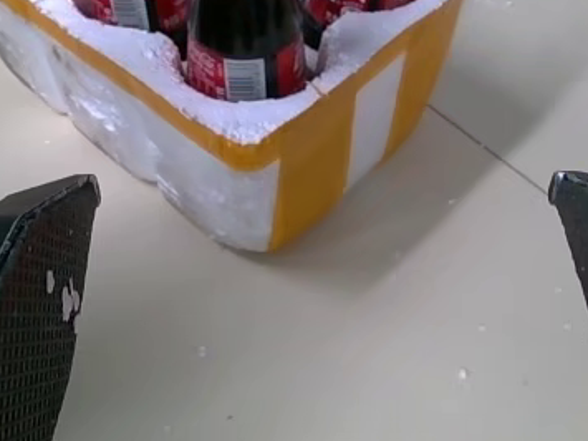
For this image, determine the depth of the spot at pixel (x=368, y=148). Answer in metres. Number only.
0.331
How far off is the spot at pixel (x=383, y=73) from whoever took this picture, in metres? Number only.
0.293
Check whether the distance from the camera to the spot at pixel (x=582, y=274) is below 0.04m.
No
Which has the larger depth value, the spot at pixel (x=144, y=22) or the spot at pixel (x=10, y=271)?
spot at pixel (x=144, y=22)
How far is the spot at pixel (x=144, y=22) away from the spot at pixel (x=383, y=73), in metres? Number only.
0.111
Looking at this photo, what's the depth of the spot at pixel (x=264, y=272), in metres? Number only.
0.337
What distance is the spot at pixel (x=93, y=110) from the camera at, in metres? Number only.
0.328
